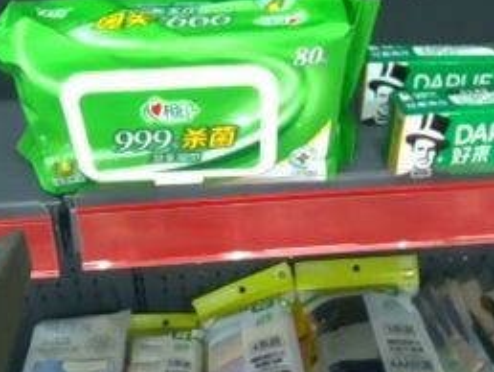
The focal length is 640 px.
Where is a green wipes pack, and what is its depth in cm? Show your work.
Location: (186, 89)
Edges: (21, 98), (359, 77)
Span in the image = √((359 − 21)² + (98 − 77)²) = 339 px
Physical span ≈ 18.3 cm
Depth = focal length × physical span / span in the image = 640 × 18.3 / 339 = 34.5 cm
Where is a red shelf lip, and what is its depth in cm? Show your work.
Location: (406, 215)
Edges: (455, 182), (459, 243)
Span in the image = √((459 − 455)² + (243 − 182)²) = 61 px
Physical span ≈ 4.0 cm
Depth = focal length × physical span / span in the image = 640 × 4.0 / 61 = 42.0 cm
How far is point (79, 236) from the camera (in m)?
0.389
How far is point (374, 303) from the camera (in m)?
0.777
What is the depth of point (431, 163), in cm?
39.6
